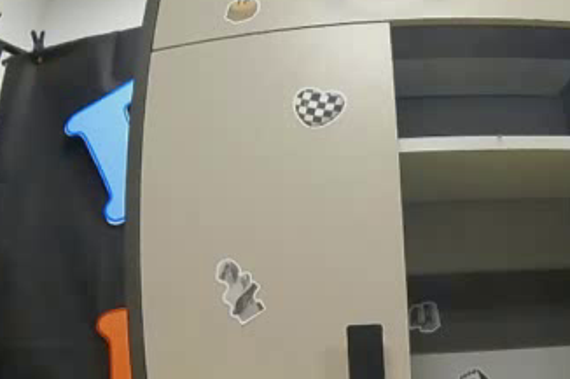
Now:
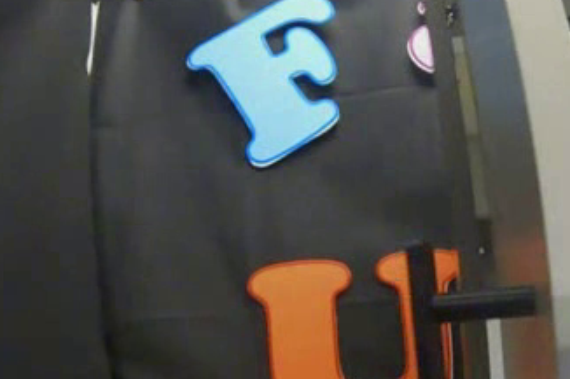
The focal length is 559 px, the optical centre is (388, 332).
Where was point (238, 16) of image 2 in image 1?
[109, 87]
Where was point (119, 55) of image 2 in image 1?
[16, 116]
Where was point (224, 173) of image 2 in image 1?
[86, 228]
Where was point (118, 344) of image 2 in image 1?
[0, 365]
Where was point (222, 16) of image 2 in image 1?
[97, 86]
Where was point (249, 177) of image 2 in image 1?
[104, 233]
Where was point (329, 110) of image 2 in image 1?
hidden
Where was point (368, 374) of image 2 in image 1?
out of view
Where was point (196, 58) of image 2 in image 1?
[72, 125]
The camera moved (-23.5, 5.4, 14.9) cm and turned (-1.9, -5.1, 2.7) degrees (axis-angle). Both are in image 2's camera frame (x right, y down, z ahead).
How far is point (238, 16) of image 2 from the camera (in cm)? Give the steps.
Same point in image 1: (109, 87)
Lens distortion: too large to triangulate
Estimated depth ≈ 80.6 cm
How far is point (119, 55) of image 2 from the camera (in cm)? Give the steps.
Same point in image 1: (16, 116)
Lens distortion: too large to triangulate
Estimated depth ≈ 77.9 cm
